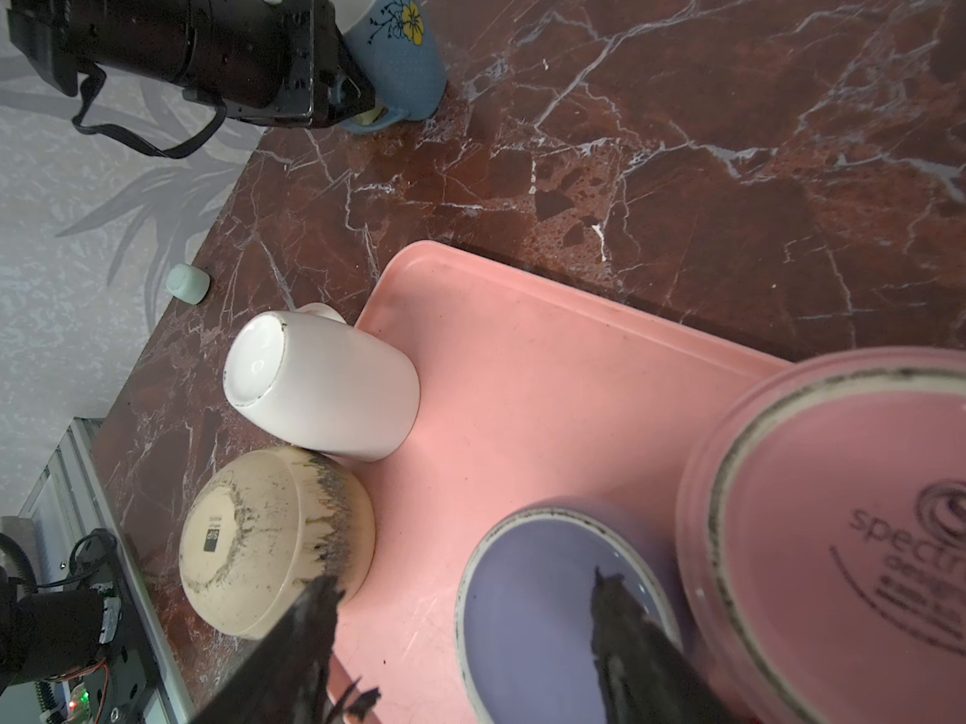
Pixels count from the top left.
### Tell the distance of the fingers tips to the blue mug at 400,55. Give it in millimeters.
363 mm

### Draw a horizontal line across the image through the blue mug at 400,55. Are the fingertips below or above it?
below

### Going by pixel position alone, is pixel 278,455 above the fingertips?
yes

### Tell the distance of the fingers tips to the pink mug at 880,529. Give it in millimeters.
88 mm

